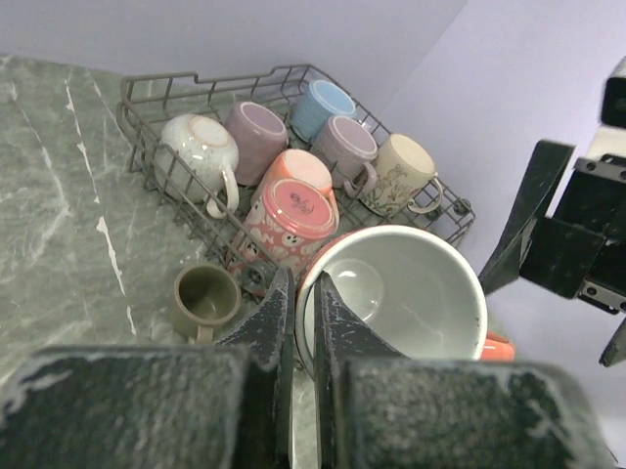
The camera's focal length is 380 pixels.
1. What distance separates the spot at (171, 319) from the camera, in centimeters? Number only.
38.1
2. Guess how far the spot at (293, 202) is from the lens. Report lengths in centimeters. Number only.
40.3
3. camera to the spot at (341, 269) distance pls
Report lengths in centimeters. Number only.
17.6
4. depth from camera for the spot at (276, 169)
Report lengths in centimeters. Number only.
48.5
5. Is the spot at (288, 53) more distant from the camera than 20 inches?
Yes
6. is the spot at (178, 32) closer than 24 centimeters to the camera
No
